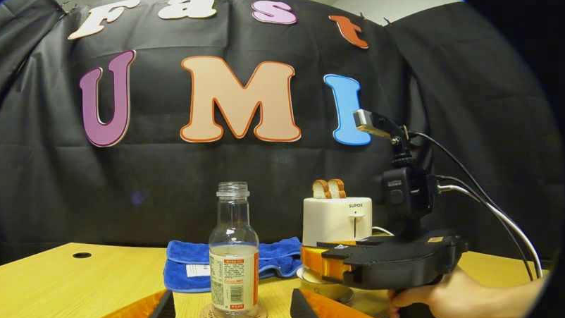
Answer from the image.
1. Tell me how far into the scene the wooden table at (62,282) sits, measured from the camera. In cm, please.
Roughly 21.8 cm.
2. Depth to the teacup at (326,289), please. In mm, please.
Around 266 mm.
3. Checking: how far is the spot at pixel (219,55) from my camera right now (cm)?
I'd say 69.3 cm.
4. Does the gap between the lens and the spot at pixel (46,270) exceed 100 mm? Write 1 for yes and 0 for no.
1
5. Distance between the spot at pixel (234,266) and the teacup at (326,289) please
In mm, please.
I get 143 mm.
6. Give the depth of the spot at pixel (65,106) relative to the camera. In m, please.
Somewhere near 0.499 m.
